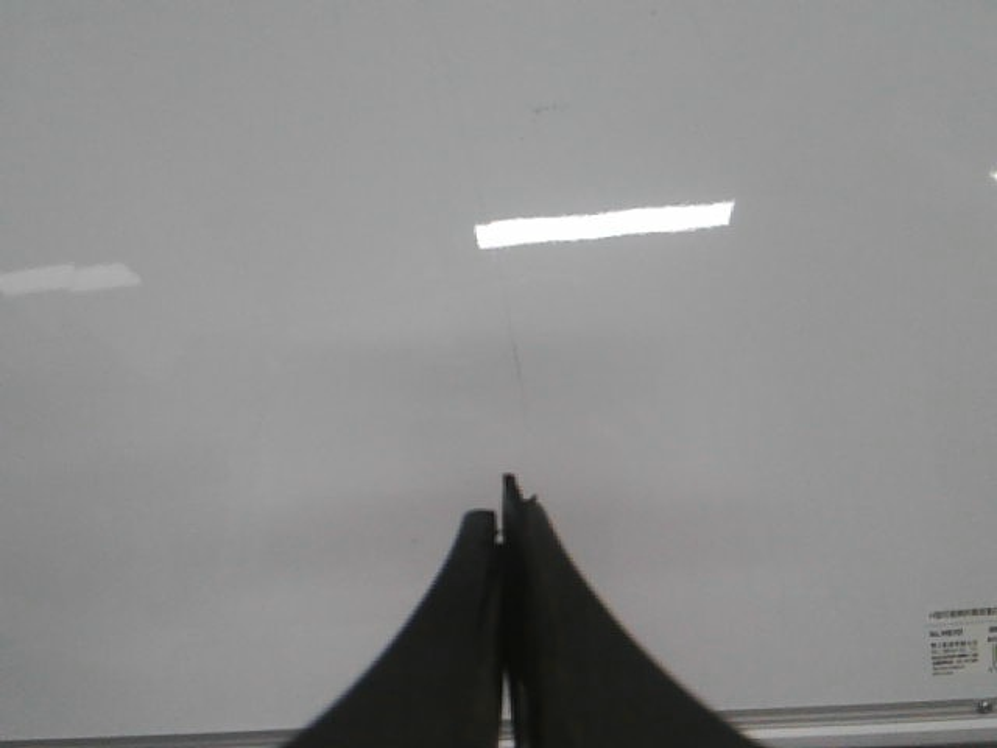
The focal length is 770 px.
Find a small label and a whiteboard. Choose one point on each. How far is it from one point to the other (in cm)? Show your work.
Small label: pixel (961, 639), depth ≈ 30.5 cm
Whiteboard: pixel (236, 469), depth ≈ 31.7 cm
Gap in the image plane ≈ 29.8 cm
Depth gap = 31.7 − 30.5 = 1.2 cm
Total distance = √(gap in the image plane² + depth gap²) = √(29.8² + 1.2²) = 29.8 cm
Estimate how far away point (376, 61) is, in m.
0.307
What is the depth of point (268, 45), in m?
0.309
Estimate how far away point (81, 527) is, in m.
0.323
